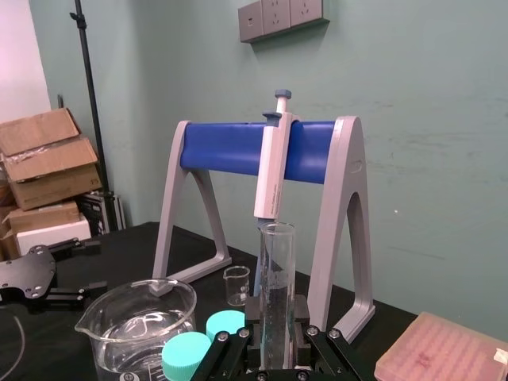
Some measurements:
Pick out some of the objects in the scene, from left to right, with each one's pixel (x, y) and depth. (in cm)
1. brown cardboard box: [17, 136], 153.0 cm
2. brown cardboard box: [54, 215], 158.7 cm
3. brown cardboard box: [54, 187], 165.0 cm
4. brown cardboard box: [66, 155], 163.6 cm
5. white box: [80, 229], 161.7 cm
6. small glass beaker: [128, 328], 28.3 cm
7. turquoise plastic cap: [182, 355], 19.7 cm
8. turquoise plastic cap: [230, 321], 23.3 cm
9. small glass beaker: [236, 278], 46.0 cm
10. blue gray pipette stand: [331, 155], 31.9 cm

